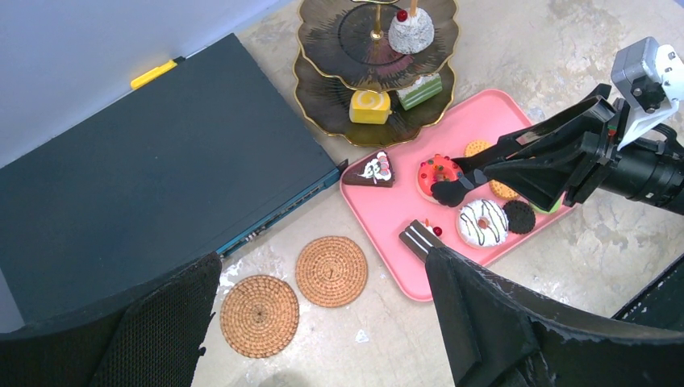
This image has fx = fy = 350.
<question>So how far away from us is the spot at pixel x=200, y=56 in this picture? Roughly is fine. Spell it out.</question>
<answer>Fifty-four centimetres.</answer>
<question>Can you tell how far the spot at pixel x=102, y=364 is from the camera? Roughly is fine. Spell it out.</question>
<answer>Seven centimetres.</answer>
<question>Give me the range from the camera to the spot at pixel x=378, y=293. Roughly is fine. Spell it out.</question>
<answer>Forty-seven centimetres.</answer>
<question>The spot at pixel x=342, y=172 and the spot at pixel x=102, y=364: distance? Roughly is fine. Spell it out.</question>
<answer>Forty-four centimetres.</answer>
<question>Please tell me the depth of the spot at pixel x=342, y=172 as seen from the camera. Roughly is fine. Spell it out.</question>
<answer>Fifty-one centimetres.</answer>
